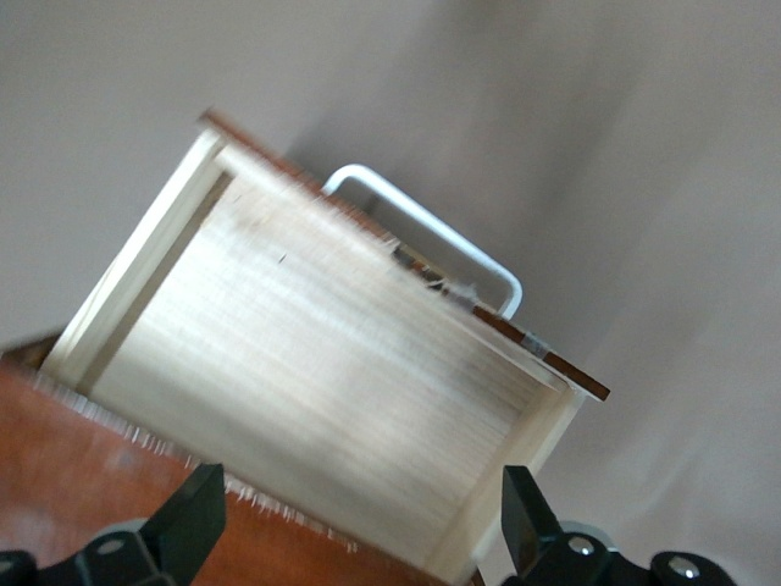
Q1. Figure out whether the handle lies left or right of the hand.
A1. left

Q2. fingertips to the handle, forward component along the tool axis only? I need it in cm.
A2. 18.8

Q3. In the wrist camera, up or down from the end effector centerline, how far is the handle? I need it in cm.
A3. up 13.5

